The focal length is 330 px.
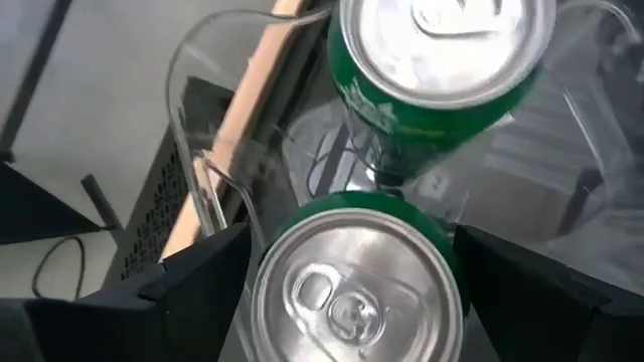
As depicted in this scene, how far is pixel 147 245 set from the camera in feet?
1.671

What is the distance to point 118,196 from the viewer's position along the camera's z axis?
1149 millimetres

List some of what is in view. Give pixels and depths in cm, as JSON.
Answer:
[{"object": "green soda can", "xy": [351, 302], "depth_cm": 7.4}]

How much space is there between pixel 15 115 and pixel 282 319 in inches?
68.22

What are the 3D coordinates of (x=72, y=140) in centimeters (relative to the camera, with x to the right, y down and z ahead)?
(-95.0, -16.5, 121.3)

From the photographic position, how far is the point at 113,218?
1145 mm

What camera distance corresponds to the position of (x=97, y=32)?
49.04 inches

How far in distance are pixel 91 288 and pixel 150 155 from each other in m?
0.509

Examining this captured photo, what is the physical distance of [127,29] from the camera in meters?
1.222

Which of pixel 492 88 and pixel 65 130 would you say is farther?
pixel 65 130

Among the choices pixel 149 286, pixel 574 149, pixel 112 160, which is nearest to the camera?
pixel 149 286

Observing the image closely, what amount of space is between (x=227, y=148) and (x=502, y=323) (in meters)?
0.187

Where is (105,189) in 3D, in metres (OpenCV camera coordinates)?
(-0.793, 0.020, 1.163)

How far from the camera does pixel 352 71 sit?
8.7 centimetres

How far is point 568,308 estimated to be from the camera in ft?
0.205

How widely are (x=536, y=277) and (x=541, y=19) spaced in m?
0.061

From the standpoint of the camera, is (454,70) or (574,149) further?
(574,149)

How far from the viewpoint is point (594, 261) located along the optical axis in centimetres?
18.7
